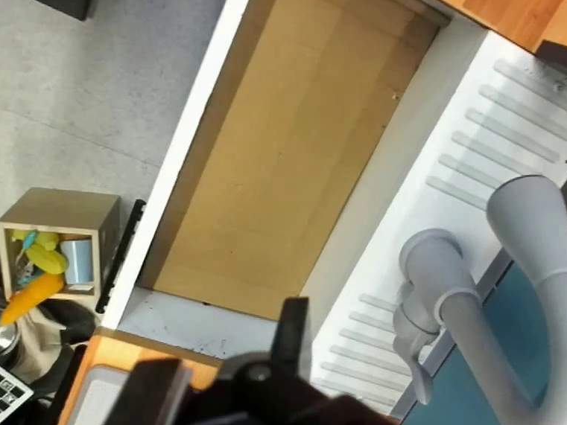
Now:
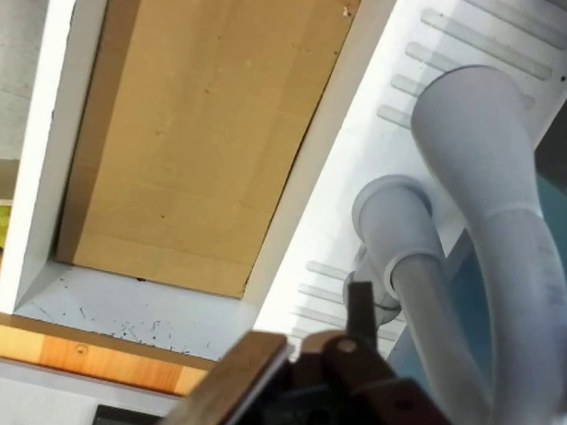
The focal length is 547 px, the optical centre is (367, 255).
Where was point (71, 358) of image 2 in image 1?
hidden
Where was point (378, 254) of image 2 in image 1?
[427, 292]
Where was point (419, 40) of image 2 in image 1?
[463, 130]
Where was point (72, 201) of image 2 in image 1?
[161, 237]
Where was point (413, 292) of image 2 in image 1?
[460, 323]
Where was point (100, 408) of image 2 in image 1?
hidden
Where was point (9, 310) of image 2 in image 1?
[113, 326]
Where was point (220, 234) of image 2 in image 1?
[276, 267]
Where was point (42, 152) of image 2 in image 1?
[164, 201]
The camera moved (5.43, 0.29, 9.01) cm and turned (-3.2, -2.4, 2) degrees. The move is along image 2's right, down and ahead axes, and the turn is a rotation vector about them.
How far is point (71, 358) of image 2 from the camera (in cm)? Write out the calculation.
Match in image 1: hidden, so can't triangulate
Depth: about 37.8 cm
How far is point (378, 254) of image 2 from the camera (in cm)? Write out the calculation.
Match in image 1: (427, 292)
Lens distortion: small
Corrected for the turn = (427, 292) rotated by (3.2, 2.4, -2) degrees = (451, 259)
Disparity in x = 451 - 378 = 73 px
Pixels from centre = 451 - 367 = 84 px
Depth = (focal length * move right - pixels from centre * move ahead) / disparity = (547 * 5.43 - 84 * 9.01) / 73 = (2970.21 - 756.84) / 73 = 2213.37 / 73 = 30.3 cm
